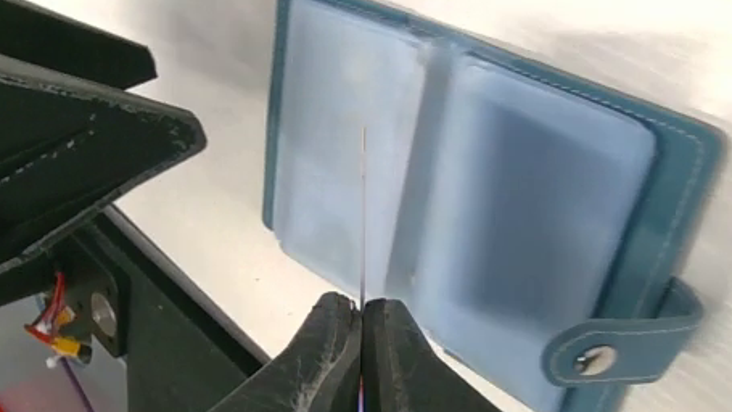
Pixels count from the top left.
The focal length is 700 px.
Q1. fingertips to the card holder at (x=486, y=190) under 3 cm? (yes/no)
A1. no

